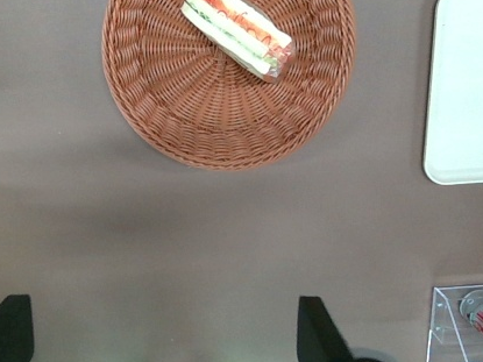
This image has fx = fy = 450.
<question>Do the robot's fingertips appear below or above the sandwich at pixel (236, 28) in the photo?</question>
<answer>below</answer>
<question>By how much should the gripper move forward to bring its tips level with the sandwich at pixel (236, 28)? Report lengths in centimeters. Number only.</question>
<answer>33.8</answer>
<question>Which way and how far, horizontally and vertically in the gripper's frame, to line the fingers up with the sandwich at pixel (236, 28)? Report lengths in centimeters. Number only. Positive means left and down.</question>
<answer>-5.0, -13.5</answer>
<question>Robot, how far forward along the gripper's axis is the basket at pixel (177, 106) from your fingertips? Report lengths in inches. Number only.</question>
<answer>17.0</answer>
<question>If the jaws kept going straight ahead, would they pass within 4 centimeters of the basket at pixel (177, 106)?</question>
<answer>no</answer>
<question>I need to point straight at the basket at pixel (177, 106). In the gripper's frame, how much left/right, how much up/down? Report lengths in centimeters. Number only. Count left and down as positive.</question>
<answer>1.7, -4.8</answer>
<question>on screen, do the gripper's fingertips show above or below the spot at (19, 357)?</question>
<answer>above</answer>
